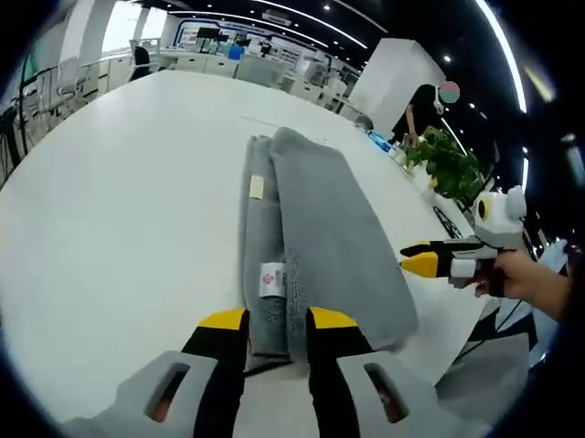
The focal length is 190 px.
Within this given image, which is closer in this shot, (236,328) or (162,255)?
(236,328)

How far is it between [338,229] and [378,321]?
113 mm

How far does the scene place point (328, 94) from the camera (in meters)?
2.304

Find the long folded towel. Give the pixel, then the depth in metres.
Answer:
(306, 233), 0.198 metres

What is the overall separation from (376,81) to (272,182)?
3.600 m

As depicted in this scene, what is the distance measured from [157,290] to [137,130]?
0.286m

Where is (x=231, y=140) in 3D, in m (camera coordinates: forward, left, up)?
(0.308, 0.091, 0.142)

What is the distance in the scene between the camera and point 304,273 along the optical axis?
16.1 centimetres

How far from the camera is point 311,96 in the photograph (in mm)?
2267

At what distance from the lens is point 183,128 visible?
28.2 cm

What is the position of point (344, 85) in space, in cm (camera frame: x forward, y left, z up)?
(261.8, -103.1, 236.9)

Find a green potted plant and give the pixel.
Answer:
(446, 160)

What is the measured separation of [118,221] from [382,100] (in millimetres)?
3390

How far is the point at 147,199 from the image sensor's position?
0.551ft

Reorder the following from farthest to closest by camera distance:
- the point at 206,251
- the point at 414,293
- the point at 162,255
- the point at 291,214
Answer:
the point at 414,293
the point at 291,214
the point at 206,251
the point at 162,255

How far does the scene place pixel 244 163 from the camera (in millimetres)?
274

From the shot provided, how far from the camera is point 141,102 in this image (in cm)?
30.5

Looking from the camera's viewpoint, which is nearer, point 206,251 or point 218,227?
point 206,251

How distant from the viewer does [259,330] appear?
124 millimetres
